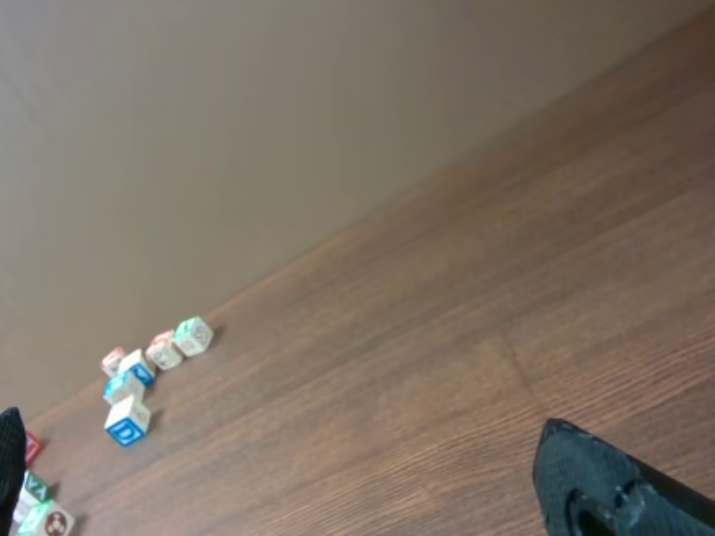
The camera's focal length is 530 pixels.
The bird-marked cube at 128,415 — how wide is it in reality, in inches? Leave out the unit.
1.6
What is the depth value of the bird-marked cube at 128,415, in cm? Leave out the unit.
51.6
